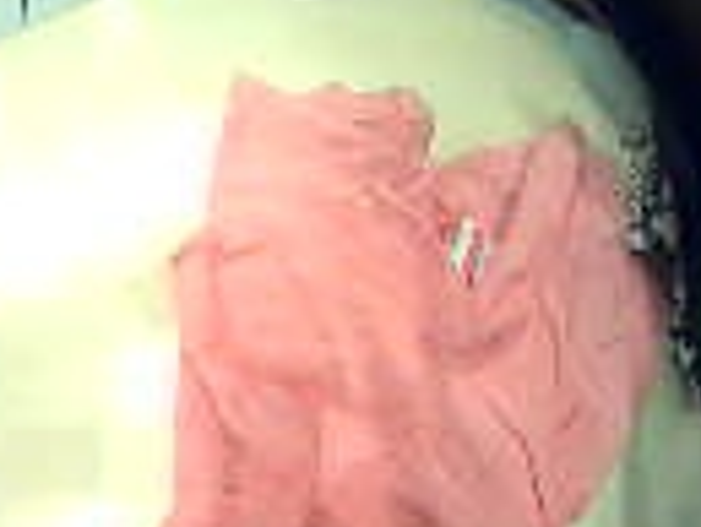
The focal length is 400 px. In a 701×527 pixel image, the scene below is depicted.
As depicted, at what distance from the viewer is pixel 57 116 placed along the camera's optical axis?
297 millimetres

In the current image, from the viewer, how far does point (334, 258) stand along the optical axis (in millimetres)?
261

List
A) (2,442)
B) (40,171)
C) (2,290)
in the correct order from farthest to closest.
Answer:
(40,171) → (2,290) → (2,442)

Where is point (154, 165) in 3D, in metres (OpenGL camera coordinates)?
(-0.124, 0.075, -0.292)

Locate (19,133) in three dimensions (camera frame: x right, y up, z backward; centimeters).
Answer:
(-23.4, 13.4, -28.3)

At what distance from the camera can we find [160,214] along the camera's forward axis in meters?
0.28

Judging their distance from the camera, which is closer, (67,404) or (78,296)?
(67,404)

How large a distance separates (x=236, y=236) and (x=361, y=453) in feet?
0.44

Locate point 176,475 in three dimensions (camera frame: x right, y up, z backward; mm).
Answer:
(-85, -114, -200)

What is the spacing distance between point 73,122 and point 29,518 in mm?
310

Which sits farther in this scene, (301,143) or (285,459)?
(301,143)

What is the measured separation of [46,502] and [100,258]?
0.17m

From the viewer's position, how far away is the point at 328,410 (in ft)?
0.75

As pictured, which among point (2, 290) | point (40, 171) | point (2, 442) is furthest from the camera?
point (40, 171)

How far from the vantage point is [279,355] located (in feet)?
0.73

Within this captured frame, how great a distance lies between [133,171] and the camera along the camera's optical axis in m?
0.29

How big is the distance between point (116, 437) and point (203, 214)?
0.16 metres

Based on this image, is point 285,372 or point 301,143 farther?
point 301,143

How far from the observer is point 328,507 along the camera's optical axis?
19.8cm

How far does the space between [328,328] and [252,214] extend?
83mm

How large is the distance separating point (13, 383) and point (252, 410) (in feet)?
0.53

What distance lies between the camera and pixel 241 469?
174 mm

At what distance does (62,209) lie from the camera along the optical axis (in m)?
0.26
